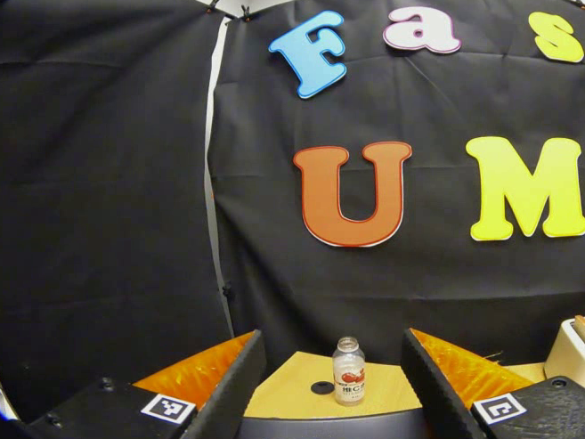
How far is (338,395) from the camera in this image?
1.494ft

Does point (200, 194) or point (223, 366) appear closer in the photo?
point (223, 366)

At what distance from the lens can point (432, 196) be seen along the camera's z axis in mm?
590

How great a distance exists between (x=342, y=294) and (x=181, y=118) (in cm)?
70.7

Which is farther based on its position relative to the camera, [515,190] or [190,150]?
[190,150]

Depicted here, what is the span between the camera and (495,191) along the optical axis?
0.524 meters

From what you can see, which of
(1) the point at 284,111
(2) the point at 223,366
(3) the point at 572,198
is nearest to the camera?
(2) the point at 223,366

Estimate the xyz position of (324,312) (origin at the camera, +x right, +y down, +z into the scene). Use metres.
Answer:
(0.077, 0.275, 0.704)

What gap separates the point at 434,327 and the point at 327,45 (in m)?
0.918

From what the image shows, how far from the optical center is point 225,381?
9.7 cm

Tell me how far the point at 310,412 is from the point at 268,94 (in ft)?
3.001

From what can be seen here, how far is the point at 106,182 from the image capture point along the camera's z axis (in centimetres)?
60.5

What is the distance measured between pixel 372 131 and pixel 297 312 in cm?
57.3

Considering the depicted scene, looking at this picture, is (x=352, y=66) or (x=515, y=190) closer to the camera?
(x=515, y=190)

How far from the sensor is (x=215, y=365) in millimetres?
112

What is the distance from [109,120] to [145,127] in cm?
11.1

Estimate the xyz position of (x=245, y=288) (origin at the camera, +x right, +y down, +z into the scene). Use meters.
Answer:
(-0.145, 0.231, 0.815)

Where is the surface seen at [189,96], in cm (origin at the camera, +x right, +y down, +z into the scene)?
(-32.6, -40.9, 74.3)

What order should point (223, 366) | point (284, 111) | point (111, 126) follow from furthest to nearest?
point (284, 111) > point (111, 126) > point (223, 366)

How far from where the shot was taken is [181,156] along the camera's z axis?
747 millimetres

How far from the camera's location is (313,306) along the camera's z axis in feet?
2.348

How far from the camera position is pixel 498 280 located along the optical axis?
0.521m

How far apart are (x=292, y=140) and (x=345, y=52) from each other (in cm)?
32.8
